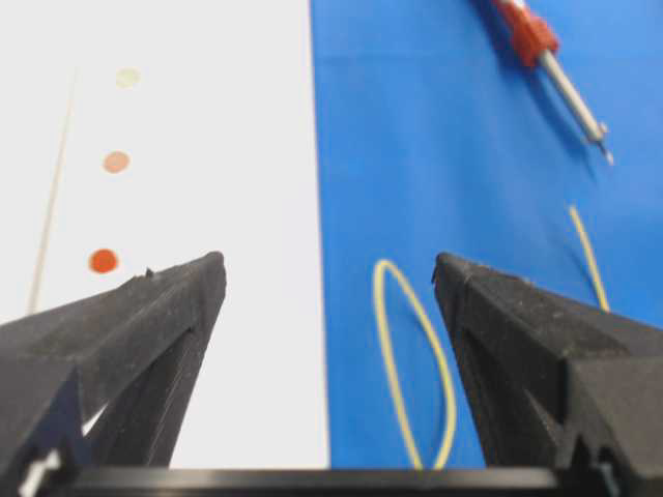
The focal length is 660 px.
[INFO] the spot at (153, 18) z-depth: 17 inches
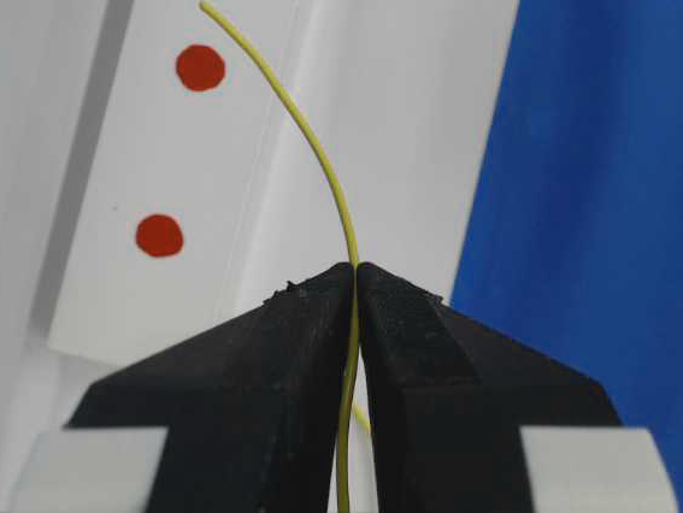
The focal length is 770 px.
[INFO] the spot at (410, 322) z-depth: 4 inches
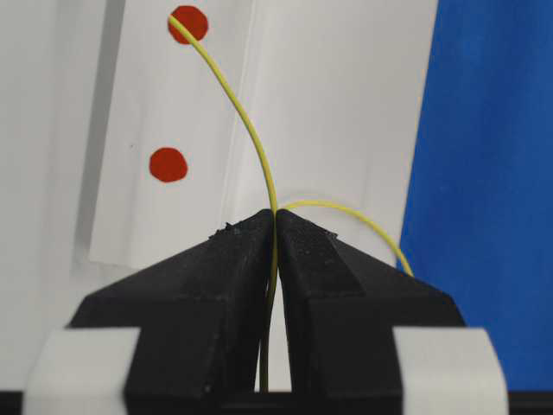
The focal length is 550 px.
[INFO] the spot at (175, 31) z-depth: 9 inches
